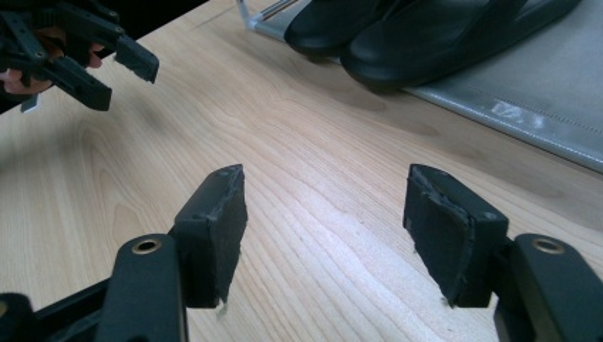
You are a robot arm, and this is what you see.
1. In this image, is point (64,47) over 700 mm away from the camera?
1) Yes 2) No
2)
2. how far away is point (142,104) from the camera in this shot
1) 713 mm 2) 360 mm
2)
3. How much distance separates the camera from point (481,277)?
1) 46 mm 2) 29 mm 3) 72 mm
3)
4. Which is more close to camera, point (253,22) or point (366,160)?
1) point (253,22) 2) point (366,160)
2)
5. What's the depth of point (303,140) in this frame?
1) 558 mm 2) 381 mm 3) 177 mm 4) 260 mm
4)
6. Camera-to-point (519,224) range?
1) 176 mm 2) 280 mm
1)
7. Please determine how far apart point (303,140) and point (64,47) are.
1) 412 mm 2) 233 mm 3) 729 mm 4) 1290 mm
2)
